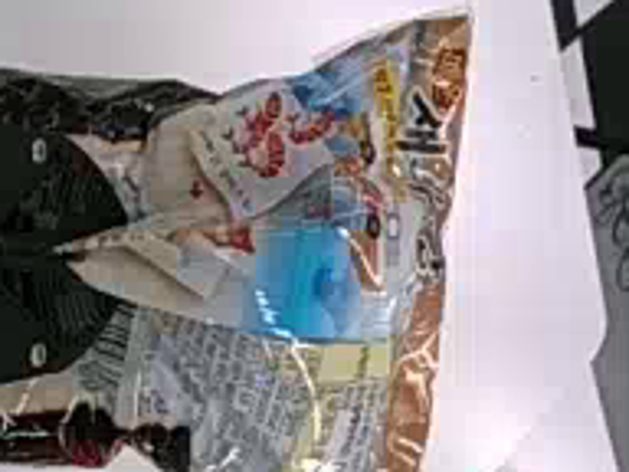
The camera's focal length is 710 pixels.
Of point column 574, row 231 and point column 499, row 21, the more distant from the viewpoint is point column 574, row 231.
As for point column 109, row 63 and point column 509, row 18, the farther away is point column 509, row 18.
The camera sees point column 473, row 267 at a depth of 0.55 m.
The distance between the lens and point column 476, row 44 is 0.49 m.
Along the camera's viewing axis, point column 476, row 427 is 0.61 m out.
